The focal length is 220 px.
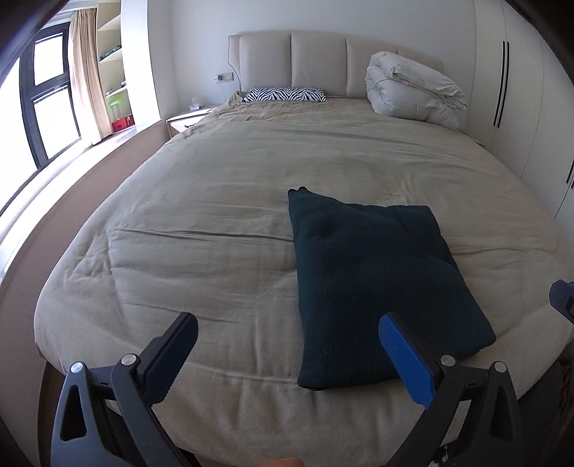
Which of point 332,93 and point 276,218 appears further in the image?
point 332,93

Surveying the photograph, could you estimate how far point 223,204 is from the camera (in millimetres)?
379

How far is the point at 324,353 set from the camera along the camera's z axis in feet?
0.569

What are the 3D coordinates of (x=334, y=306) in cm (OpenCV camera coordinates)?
(4.4, 5.7, 19.7)

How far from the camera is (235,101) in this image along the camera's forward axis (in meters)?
1.317

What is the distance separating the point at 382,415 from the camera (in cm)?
14.7

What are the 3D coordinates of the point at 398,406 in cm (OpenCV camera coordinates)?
(10.9, 15.6, 15.1)

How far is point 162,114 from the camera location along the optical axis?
56.76 inches

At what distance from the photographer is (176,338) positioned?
83 millimetres

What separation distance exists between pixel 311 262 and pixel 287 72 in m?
1.779

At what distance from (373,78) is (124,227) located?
1613 millimetres

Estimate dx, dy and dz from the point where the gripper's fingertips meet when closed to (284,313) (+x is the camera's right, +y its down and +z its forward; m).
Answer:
(-0.003, 0.040, 0.108)

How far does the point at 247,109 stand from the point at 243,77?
2.301ft

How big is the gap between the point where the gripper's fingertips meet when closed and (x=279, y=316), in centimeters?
11.4

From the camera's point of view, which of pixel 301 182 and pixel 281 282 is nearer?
pixel 281 282

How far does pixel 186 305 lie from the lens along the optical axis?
9.33 inches

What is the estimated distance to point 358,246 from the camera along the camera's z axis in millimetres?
246

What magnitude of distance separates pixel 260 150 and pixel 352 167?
255mm

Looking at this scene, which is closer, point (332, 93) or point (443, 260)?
point (443, 260)

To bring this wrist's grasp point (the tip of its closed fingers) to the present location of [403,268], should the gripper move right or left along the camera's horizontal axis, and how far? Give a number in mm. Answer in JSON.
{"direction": "right", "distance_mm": 130}

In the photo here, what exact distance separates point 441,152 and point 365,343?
82.8cm

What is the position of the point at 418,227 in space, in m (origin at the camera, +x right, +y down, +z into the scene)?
(0.182, -0.026, 0.264)

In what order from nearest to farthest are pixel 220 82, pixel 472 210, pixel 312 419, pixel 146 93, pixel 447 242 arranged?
pixel 312 419 → pixel 447 242 → pixel 472 210 → pixel 146 93 → pixel 220 82

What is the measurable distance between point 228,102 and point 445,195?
4.893 ft

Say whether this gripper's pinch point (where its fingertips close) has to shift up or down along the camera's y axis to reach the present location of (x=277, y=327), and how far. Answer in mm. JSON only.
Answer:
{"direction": "down", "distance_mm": 53}

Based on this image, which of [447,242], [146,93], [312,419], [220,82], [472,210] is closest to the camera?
[312,419]

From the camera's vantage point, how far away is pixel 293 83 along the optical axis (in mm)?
1394
